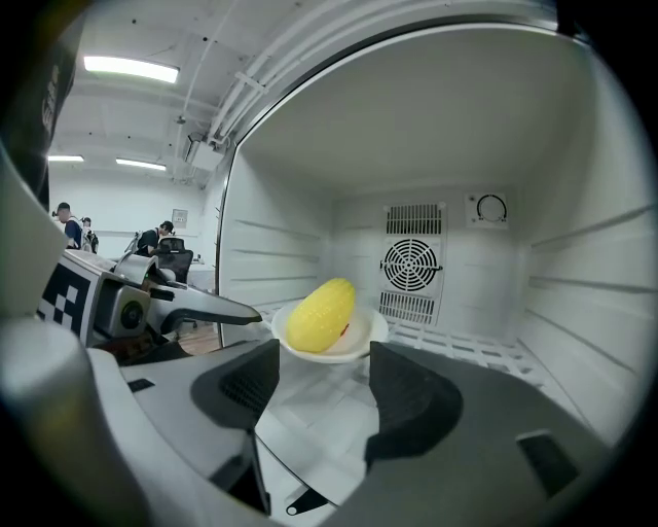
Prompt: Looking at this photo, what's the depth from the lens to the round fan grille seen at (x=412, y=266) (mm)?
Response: Approx. 224 mm.

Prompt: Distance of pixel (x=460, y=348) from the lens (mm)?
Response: Approx. 129 mm.

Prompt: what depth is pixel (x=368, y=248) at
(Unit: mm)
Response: Approx. 278 mm.

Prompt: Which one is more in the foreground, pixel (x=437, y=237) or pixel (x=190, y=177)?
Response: Pixel (x=437, y=237).

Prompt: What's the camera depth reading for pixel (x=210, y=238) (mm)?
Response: Approx. 2768 mm.

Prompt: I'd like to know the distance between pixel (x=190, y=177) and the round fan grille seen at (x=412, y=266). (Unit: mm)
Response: Approx. 5077 mm.

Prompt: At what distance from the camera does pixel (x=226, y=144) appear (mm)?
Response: Approx. 2125 mm.

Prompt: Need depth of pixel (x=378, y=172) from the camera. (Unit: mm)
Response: Approx. 207 mm.

